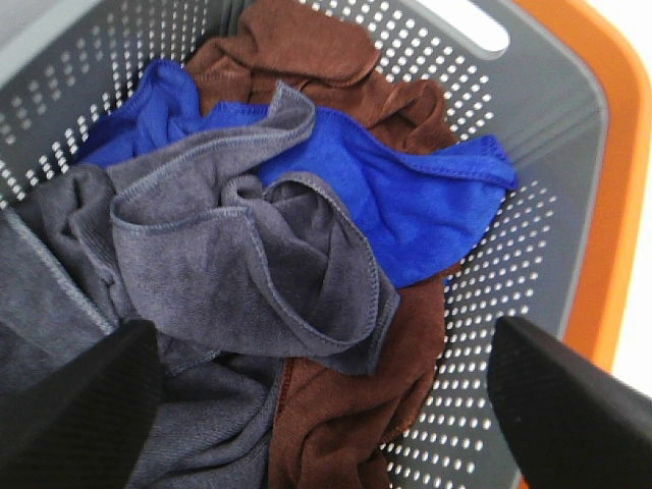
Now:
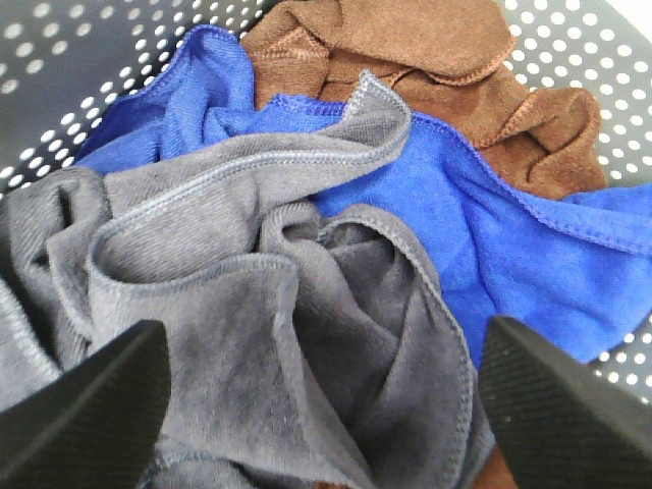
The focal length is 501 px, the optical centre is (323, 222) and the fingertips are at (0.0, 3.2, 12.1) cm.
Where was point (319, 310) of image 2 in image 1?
[271, 240]
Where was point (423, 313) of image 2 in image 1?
[342, 236]
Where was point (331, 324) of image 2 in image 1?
[280, 249]
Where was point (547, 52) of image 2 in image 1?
[402, 57]
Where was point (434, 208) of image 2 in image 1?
[342, 173]
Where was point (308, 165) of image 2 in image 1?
[249, 145]
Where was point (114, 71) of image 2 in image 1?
[99, 97]
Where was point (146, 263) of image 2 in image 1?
[147, 220]
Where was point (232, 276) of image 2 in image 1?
[208, 223]
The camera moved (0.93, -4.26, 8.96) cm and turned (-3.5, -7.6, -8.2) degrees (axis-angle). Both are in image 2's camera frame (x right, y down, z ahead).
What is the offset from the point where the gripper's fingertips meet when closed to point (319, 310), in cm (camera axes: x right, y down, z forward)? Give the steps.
Match in image 1: (271, 240)
Lens distortion: small
Corrected for the turn = (271, 240) rotated by (3.5, 7.6, 8.2) degrees = (338, 207)
Disparity in y = 207 - 310 = -103 px
Pixels from centre = 207 - 222 = -15 px
Depth = (focal length × move down - pixels from centre × move ahead) / disparity = (501 × (-4.26) - (-15) × 8.96) / (-103) = (-2134.26 - (-134.4)) / (-103) = -1999.86 / (-103) = 19.4 cm
Right of the camera = (x - centre x) × depth / focal length = (319 - 323) × 19.4 / 501 = -0.2 cm
Down from the camera = (y - centre y) × depth / focal length = (310 - 222) × 19.4 / 501 = 3.4 cm
From the fingertips = (right, down, depth) - fingertips = (-0.2, 3.4, 19.4) - (0.0, 3.2, 12.1) = (-0.2, 0.2, 7.3) cm
Between the fingers? no
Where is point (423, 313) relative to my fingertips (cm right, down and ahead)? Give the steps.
Match in image 1: (342, 236)
Lens distortion: small
Corrected for the turn = (342, 236) rotated by (3.5, 7.6, 8.2) degrees = (409, 213)
Disparity in y = 213 - 313 = -100 px
Pixels from centre = 213 - 222 = -9 px
Depth = (focal length × move down - pixels from centre × move ahead) / disparity = (501 × (-4.26) - (-9) × 8.96) / (-100) = (-2134.26 - (-80.64)) / (-100) = -2053.62 / (-100) = 20.5 cm
Right of the camera = (x - centre x) × depth / focal length = (423 - 323) × 20.5 / 501 = 4.1 cm
Down from the camera = (y - centre y) × depth / focal length = (313 - 222) × 20.5 / 501 = 3.7 cm
From the fingertips = (right, down, depth) - fingertips = (4.1, 3.7, 20.5) - (0.0, 3.2, 12.1) = (4.1, 0.5, 8.4) cm
Between the fingers? no
